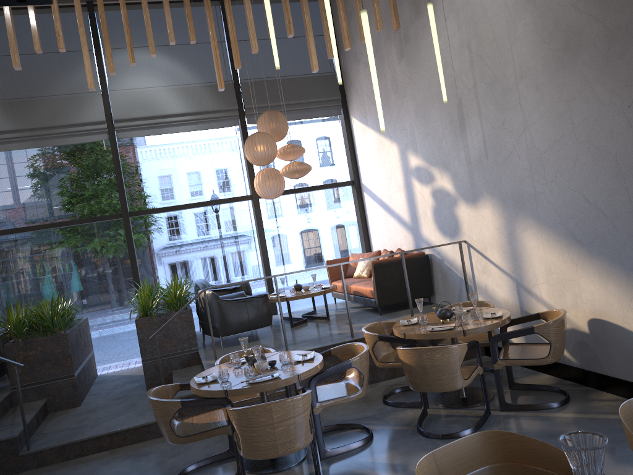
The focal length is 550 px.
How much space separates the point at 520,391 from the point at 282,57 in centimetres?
663

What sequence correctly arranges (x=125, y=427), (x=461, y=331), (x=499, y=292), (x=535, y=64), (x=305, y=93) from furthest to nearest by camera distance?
(x=305, y=93), (x=499, y=292), (x=125, y=427), (x=535, y=64), (x=461, y=331)

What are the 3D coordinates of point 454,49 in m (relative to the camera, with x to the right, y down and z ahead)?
(1.55, -2.11, 6.17)

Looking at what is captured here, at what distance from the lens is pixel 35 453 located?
17.1ft

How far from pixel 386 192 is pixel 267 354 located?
14.0 feet

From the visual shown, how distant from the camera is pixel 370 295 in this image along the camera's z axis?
24.6ft

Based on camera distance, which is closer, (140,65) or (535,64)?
(535,64)

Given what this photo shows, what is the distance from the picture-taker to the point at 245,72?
9.15 metres

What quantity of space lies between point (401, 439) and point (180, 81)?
670cm

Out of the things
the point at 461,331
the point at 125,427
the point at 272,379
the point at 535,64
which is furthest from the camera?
the point at 125,427

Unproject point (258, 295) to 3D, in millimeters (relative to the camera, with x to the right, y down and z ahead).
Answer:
(-728, 736, 6907)

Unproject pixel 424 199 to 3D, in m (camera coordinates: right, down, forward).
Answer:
(1.46, -0.51, 7.42)

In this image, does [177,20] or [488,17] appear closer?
[488,17]

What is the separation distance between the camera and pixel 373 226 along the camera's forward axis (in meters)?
9.35

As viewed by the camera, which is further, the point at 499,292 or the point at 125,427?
the point at 499,292

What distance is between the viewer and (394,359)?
17.6ft

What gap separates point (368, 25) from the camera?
4.51 metres

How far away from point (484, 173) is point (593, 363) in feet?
7.30

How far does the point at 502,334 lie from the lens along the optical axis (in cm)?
465

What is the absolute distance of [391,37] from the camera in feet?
24.8

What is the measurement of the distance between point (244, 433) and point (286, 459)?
106 cm

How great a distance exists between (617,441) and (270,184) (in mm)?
5516

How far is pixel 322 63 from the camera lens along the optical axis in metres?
9.52
